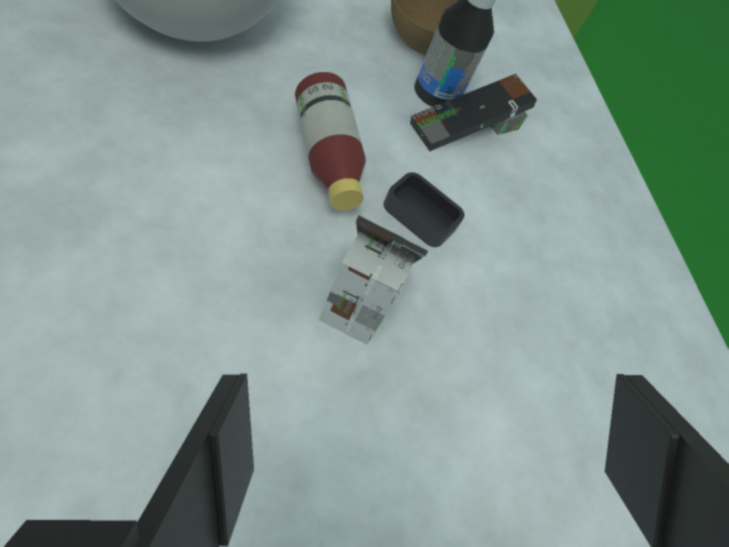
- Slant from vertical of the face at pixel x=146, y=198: 90°
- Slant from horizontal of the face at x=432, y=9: 54°
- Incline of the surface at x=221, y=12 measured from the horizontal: 80°
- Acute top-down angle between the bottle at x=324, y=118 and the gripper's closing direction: 77°
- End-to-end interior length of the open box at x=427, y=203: 6.2 centimetres
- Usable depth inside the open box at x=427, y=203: 1.5 centimetres
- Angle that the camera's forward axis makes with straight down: 34°
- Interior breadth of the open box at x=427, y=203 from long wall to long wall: 3.8 centimetres
